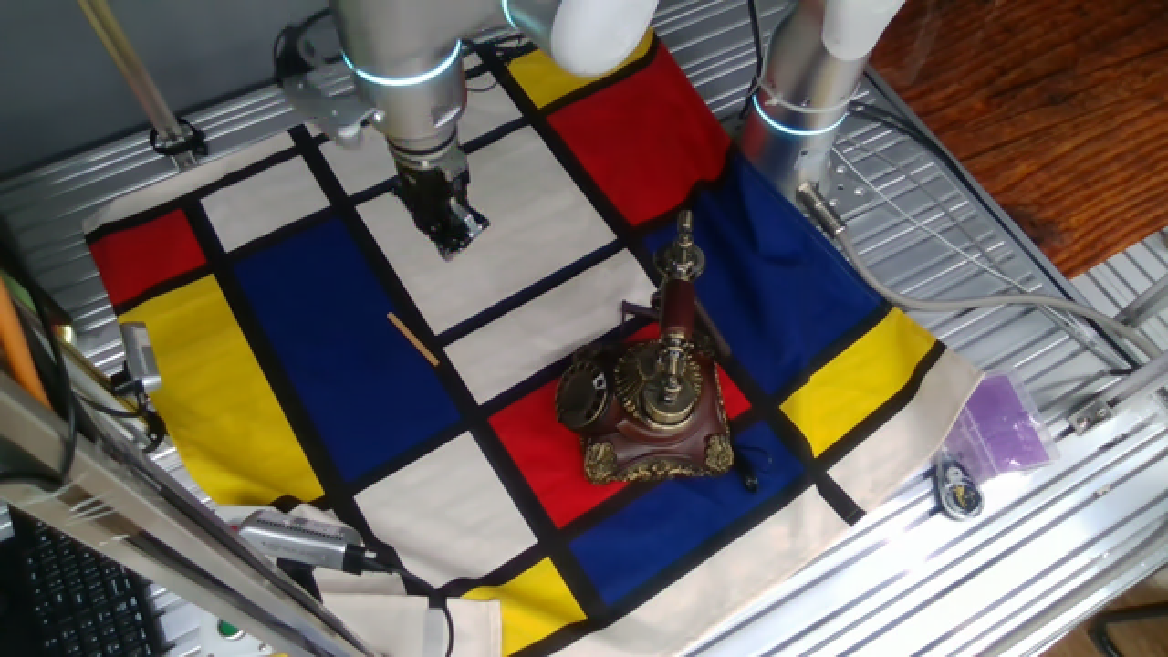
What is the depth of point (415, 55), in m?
0.680
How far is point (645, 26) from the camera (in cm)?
67.5
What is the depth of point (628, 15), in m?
0.648
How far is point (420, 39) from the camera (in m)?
0.669
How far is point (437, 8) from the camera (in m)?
0.653
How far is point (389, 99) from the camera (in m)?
0.718
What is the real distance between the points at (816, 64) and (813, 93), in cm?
4.6
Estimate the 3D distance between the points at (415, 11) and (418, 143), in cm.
14.5
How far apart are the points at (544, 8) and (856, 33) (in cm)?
44.7
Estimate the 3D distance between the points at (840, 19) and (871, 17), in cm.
4.2
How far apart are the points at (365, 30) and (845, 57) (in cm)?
57.1
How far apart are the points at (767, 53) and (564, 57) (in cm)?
47.3
